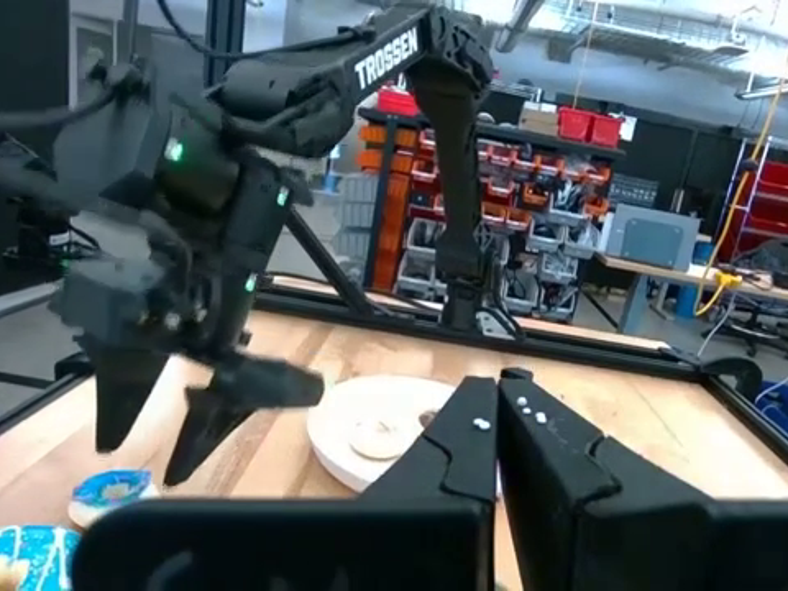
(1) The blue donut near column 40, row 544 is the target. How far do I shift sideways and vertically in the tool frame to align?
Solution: left: 21.6 centimetres; down: 15.6 centimetres
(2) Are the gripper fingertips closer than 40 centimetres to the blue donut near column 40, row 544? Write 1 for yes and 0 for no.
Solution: 1
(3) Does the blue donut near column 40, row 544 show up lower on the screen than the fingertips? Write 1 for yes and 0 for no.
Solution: 1
